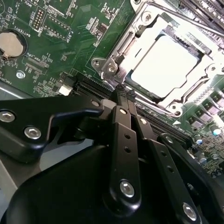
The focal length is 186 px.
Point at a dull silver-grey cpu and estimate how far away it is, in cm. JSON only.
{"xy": [163, 65], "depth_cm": 14.9}
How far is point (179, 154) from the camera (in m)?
0.107
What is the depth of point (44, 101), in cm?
9.2
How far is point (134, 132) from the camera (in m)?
0.100
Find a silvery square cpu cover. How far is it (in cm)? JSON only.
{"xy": [119, 58], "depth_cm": 14.9}
